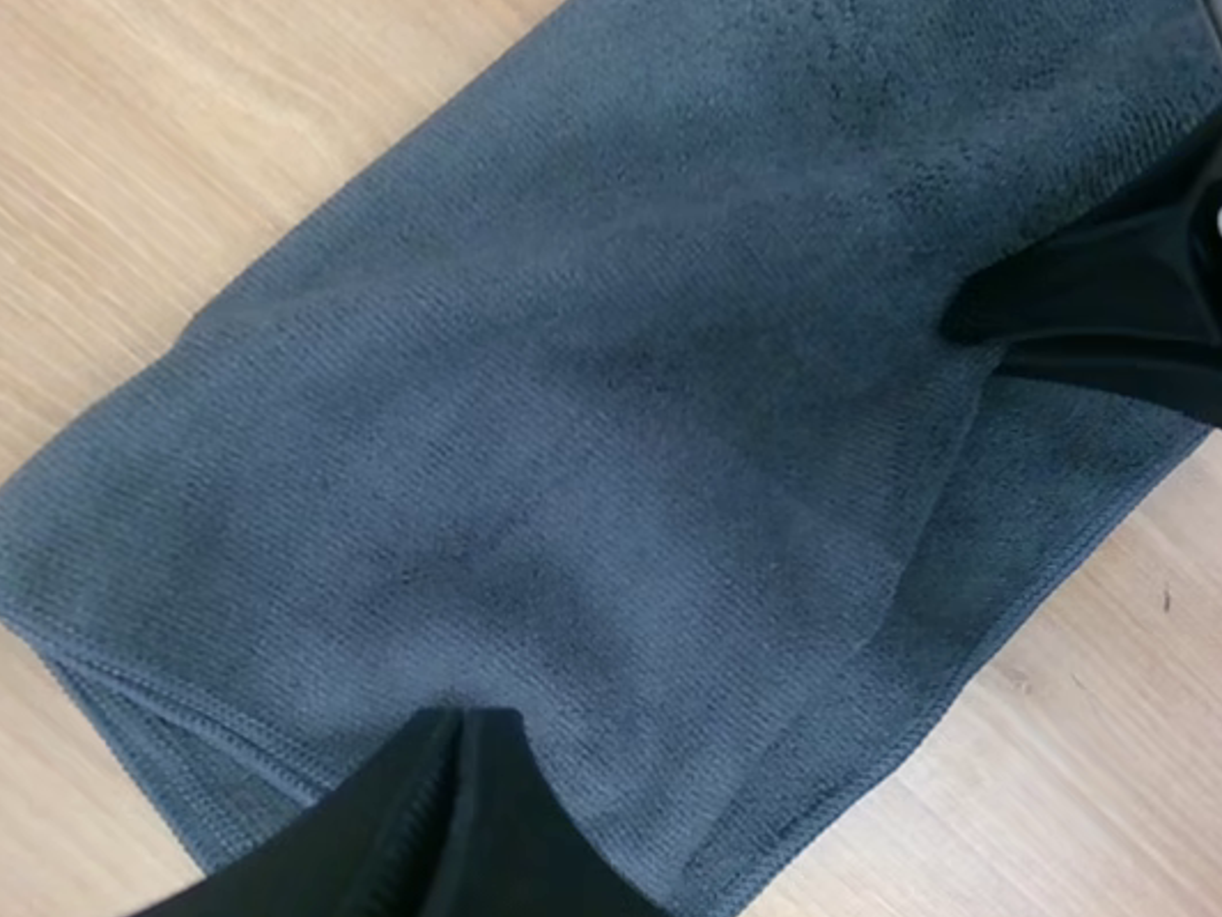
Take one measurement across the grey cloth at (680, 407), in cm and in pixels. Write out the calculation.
Actual size ≈ 19.6 cm
Edges: (424, 128), (949, 700)
Apparent size = √((949 - 424)² + (700 - 128)²) = 776 px
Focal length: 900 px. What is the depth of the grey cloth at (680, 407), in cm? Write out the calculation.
Distance = focal length · actual size / apparent size = 900 · 19.6 / 776 = 22.7 cm
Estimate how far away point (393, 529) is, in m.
0.212
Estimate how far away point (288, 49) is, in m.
0.233
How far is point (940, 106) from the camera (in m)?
0.231
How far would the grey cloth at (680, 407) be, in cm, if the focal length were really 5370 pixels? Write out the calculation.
Distance = focal length · actual size / apparent size = 5370 · 19.6 / 776 = 135.6 cm
